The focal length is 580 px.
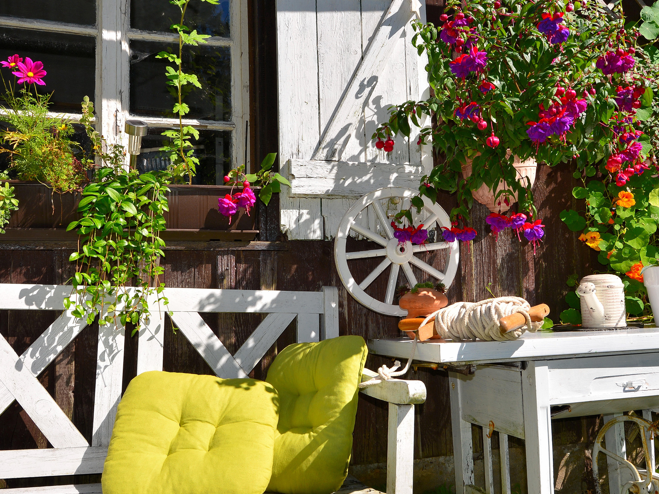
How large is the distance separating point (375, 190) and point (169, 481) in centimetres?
116

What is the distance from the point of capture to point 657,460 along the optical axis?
8.19 feet

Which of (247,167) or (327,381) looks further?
(247,167)

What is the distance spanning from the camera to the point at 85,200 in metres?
1.77

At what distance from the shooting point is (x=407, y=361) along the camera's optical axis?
1.95 meters

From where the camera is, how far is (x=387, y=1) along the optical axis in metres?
2.23

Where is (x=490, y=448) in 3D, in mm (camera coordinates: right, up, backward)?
(546, -684, -1948)

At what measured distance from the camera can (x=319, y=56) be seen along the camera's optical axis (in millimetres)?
2125

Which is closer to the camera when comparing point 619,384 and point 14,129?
point 619,384

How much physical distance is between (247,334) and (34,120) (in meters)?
0.98

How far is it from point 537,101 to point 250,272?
1.11m

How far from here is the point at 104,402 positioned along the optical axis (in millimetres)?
1809

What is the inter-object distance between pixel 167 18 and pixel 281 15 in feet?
1.61

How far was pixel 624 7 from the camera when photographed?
256cm

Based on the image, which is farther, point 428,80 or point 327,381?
point 428,80

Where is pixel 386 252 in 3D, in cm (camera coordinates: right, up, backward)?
(21, -2, -212)

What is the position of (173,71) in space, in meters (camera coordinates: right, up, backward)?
(-0.52, 0.59, -1.97)

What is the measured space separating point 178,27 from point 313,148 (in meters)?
0.60

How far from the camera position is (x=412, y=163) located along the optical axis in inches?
85.3

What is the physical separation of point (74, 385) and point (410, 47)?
1.68 meters

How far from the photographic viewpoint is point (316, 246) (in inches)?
83.9
